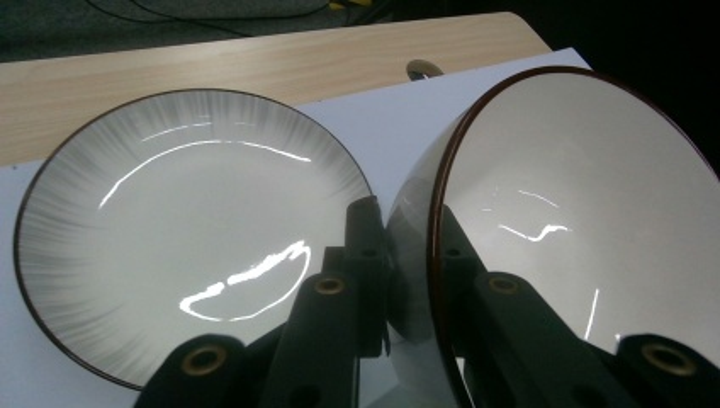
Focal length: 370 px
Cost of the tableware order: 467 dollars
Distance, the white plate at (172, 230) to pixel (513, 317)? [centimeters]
20.4cm.
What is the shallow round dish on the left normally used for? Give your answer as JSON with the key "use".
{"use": "serving and eating food"}
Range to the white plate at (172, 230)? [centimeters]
21.4cm.
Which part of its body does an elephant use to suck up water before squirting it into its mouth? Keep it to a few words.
Its trunk
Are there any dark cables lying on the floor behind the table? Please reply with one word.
Yes
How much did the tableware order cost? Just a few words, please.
467 dollars
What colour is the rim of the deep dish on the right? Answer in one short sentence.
The rim is brown.
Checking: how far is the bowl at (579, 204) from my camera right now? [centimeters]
12.0cm.
